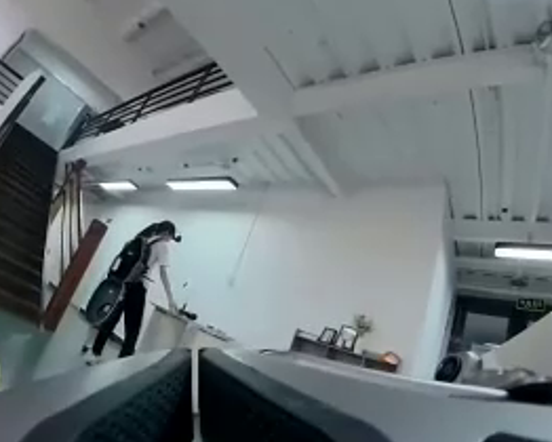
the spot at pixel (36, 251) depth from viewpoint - 310cm
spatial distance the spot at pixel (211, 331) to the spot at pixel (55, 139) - 639cm
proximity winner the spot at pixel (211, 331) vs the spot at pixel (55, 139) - The spot at pixel (211, 331)
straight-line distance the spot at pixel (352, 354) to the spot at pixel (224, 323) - 131cm
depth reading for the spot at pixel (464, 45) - 160cm
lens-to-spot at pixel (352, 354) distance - 238cm
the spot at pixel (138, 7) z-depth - 545cm
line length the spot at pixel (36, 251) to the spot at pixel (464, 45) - 441cm
